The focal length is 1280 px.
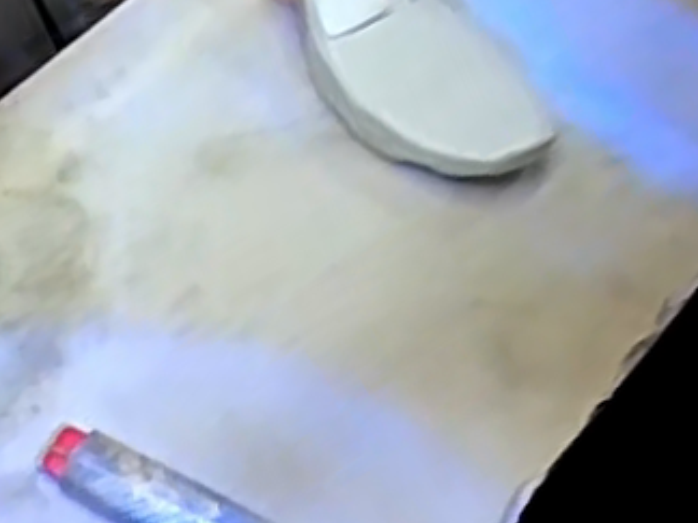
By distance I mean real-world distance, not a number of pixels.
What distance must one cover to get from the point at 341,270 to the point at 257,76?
0.358ft

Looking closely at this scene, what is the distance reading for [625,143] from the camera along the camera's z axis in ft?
2.089

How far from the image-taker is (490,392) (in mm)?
537

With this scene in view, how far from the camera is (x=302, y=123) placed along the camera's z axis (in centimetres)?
58.6

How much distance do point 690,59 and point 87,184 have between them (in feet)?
0.981

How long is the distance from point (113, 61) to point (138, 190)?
0.254 ft

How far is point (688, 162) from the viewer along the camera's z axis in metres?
0.619

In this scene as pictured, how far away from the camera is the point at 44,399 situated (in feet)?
1.646

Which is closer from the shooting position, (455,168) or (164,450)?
(164,450)

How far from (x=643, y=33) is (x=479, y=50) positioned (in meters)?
0.096

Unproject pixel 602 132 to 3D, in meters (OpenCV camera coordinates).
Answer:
(0.121, -0.062, 0.643)

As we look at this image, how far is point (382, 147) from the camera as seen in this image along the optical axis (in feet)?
1.891

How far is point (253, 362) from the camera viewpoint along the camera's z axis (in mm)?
528

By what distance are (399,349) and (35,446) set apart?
0.514 feet

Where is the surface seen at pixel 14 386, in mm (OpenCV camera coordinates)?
(-134, 50, 502)

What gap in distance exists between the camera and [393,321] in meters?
0.547

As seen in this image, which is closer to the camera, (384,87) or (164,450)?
(164,450)

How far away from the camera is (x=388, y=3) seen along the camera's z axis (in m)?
0.617

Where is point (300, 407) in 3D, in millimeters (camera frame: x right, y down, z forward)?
(-20, 60, 520)

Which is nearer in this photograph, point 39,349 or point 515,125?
point 39,349

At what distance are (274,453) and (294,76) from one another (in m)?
0.187
